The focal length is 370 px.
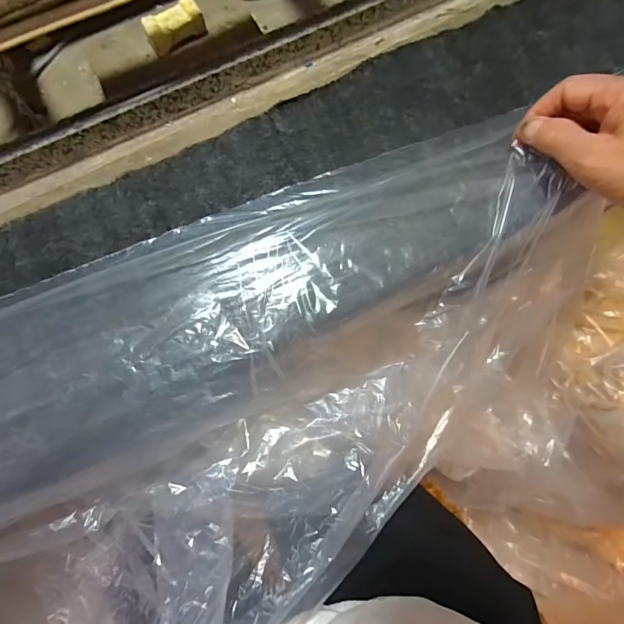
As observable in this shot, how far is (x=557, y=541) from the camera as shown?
2.672ft

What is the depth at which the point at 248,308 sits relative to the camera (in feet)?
0.93

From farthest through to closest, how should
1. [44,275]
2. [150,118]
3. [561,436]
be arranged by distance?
[561,436], [150,118], [44,275]

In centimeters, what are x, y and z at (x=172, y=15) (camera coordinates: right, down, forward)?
(-11.7, -24.6, 31.3)

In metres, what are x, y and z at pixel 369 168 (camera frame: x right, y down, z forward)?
(0.047, -0.119, 0.316)

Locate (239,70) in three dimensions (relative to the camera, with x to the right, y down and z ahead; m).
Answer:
(-0.063, -0.206, 0.322)

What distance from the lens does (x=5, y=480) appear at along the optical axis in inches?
9.96

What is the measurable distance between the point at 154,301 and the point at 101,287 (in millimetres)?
45

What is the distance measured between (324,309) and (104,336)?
6.76 inches

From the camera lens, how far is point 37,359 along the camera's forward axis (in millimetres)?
274

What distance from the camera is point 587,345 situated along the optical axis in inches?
25.13

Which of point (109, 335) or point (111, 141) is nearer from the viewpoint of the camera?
point (109, 335)

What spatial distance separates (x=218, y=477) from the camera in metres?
0.30

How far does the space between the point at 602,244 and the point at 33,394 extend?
0.82 m

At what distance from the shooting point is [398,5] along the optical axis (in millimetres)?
341

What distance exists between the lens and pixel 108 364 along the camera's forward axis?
27.2 centimetres

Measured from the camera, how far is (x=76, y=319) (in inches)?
11.01

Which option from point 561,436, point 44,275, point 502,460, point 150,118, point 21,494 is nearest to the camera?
point 21,494

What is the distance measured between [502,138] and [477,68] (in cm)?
7.4

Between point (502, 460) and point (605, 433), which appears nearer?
point (502, 460)

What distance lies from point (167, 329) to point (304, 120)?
21.4 centimetres

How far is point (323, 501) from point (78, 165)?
1.272 feet
